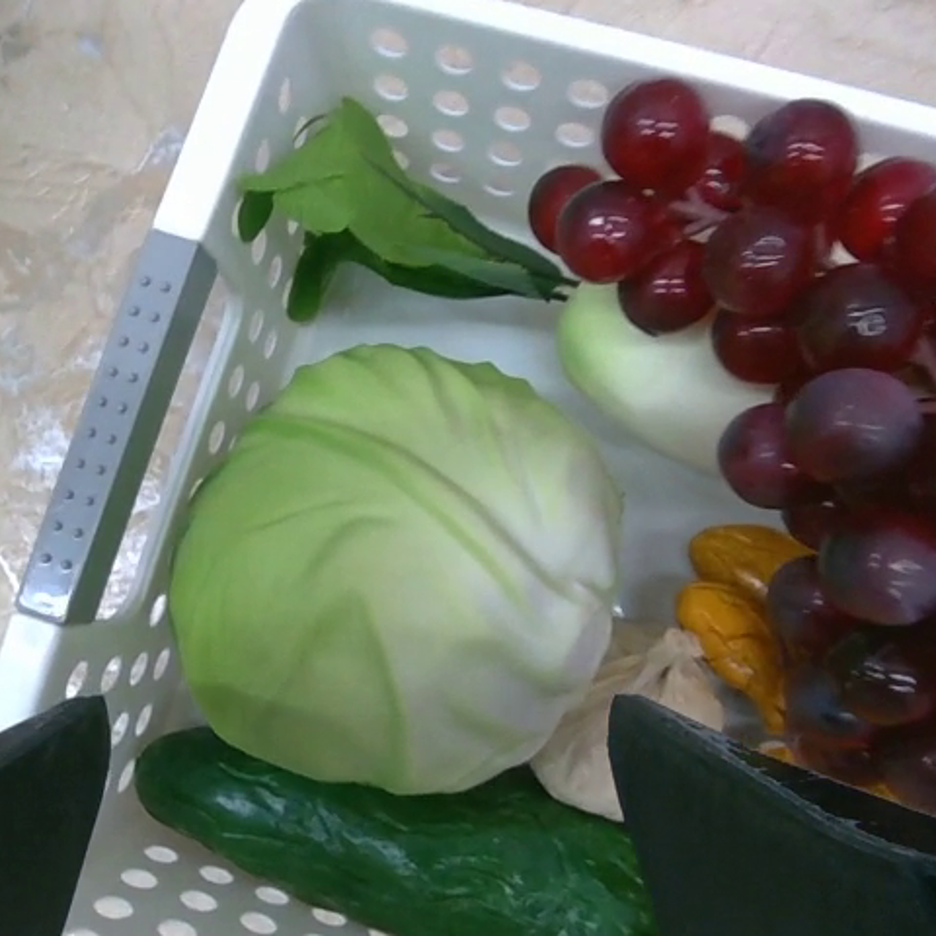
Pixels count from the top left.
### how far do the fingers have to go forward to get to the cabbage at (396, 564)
0.016 metres

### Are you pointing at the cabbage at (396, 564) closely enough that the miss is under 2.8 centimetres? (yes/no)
Yes

